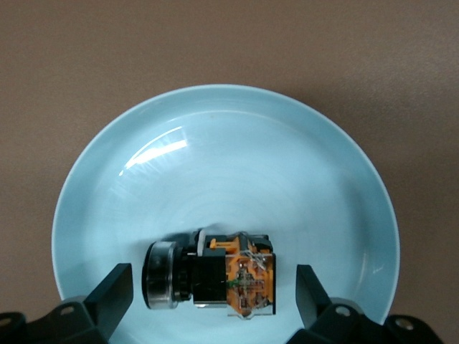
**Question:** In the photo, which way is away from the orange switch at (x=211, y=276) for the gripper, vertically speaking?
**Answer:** down

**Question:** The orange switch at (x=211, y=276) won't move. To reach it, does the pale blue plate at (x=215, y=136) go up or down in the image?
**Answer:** down

